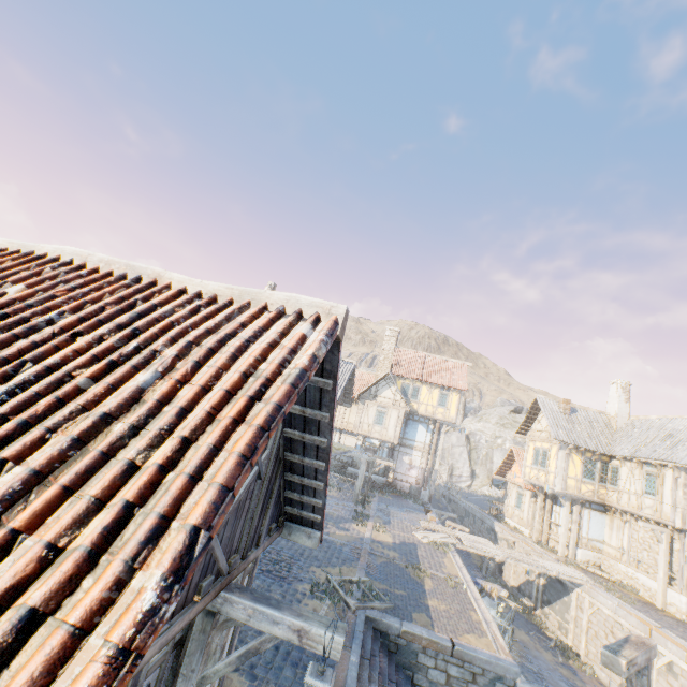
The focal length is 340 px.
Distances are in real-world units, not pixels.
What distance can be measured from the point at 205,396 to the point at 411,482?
30.6 metres

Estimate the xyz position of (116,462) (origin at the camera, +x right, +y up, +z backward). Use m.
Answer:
(-1.23, -0.64, -1.86)

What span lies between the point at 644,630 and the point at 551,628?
623cm

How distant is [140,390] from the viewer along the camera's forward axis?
227 cm

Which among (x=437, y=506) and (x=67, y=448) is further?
(x=437, y=506)

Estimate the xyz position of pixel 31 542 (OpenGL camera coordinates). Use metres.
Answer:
(-1.36, -0.87, -1.50)

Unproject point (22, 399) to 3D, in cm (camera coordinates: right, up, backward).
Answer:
(-196, -34, -209)

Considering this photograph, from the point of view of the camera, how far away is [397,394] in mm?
30938

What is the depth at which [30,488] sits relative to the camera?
167cm

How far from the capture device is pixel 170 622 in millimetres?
2736

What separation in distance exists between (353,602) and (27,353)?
10368 mm

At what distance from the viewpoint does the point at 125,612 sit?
1.29 meters

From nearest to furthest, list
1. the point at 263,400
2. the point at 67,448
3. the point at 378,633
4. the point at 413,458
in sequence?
the point at 67,448 < the point at 263,400 < the point at 378,633 < the point at 413,458

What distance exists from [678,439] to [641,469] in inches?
98.3

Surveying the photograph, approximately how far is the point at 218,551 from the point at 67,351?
7.36 ft

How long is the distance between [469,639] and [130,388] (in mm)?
12046

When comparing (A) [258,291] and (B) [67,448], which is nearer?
(B) [67,448]

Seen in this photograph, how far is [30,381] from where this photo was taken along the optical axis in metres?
2.26

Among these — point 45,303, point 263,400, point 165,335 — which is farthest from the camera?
point 45,303

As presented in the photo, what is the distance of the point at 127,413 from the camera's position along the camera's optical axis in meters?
2.14

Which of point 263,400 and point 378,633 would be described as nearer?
point 263,400

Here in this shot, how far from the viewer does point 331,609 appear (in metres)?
9.33

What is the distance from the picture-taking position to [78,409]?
81.9 inches
